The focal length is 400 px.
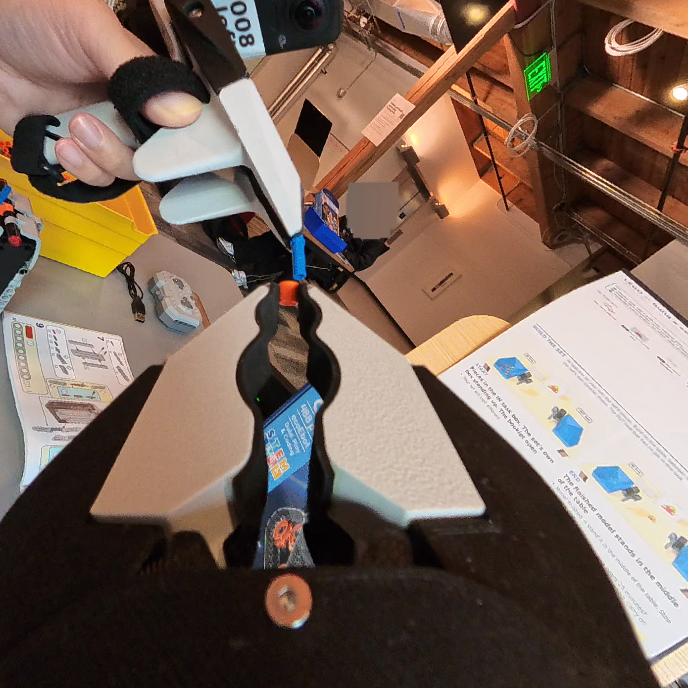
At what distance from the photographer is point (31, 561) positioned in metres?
0.054

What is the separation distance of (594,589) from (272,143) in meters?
0.156

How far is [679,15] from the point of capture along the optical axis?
2643 millimetres

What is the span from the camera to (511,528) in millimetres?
67

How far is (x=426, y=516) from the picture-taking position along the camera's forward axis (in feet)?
0.221

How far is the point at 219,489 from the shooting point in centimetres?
6.7

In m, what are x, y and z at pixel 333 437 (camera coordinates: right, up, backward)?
(-0.003, -0.018, -0.079)

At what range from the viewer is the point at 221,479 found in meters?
0.068

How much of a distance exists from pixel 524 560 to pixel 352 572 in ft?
0.086

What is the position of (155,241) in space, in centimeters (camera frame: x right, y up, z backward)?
(-35.5, 19.1, -68.9)

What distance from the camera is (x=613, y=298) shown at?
0.533m

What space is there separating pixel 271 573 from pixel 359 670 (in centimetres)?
1.4

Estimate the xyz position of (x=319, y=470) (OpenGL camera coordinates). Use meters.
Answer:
(-0.006, -0.023, -0.075)

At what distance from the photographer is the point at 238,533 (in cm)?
38.5

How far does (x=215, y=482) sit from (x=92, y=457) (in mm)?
24

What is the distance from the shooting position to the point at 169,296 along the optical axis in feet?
1.780

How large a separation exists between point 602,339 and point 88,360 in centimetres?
55.9
